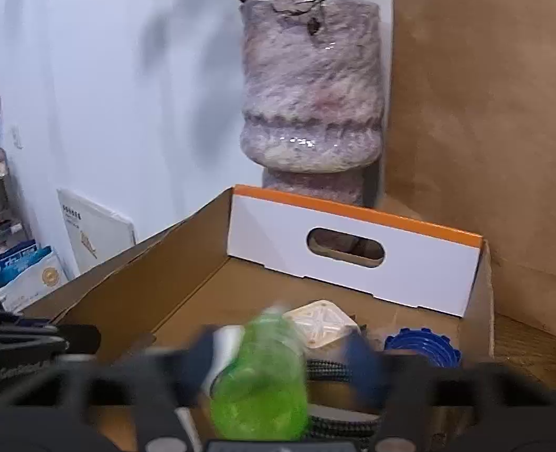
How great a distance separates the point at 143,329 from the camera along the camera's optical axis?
0.277 meters

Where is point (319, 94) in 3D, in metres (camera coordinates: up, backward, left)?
(0.104, -0.295, -0.033)

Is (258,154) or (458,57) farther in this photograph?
(258,154)

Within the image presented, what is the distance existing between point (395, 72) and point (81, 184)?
0.857m

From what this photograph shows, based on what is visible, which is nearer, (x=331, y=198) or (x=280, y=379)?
(x=280, y=379)

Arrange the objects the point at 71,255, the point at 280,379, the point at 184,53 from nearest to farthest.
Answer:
the point at 280,379 → the point at 184,53 → the point at 71,255

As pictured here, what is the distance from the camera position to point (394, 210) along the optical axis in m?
0.361

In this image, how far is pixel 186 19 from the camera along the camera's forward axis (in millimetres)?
505

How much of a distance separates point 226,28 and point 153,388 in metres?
0.498

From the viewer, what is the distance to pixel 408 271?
0.303 metres

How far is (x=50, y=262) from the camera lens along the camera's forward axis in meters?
1.216

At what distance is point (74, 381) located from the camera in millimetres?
73

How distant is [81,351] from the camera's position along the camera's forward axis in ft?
0.693

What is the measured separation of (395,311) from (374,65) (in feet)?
0.680

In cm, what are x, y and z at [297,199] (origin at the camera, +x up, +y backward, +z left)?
(2.3, -33.3, -1.7)

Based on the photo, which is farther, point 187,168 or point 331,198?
point 187,168

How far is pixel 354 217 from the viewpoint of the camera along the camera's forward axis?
31.4 cm

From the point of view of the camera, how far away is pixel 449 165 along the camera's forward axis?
0.987 feet

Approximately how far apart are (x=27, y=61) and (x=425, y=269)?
3.903ft

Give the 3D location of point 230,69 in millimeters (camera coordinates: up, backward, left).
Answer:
(211, -495, 64)

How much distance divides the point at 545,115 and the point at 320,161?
0.615 feet

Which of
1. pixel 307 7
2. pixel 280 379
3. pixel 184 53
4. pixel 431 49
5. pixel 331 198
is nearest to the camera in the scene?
pixel 280 379

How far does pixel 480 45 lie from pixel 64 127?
948 millimetres
